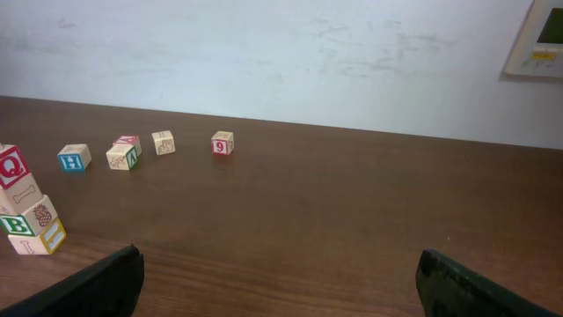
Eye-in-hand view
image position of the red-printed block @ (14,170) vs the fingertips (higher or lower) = higher
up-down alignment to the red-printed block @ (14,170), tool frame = down 4.6 cm
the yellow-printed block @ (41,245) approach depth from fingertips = 15.4 cm
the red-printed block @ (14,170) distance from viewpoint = 25.7 cm
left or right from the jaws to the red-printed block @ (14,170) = left
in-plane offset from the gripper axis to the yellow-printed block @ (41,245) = left 24.5 cm / down 13.2 cm
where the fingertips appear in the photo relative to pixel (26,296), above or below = above
